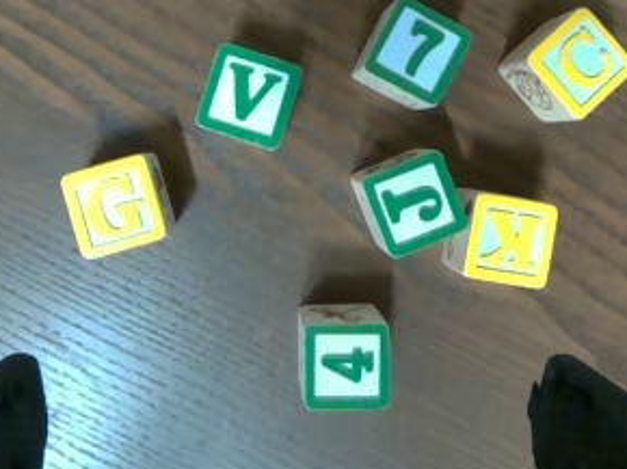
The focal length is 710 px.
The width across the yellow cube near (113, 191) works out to 3 cm.
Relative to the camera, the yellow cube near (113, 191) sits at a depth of 24 cm.
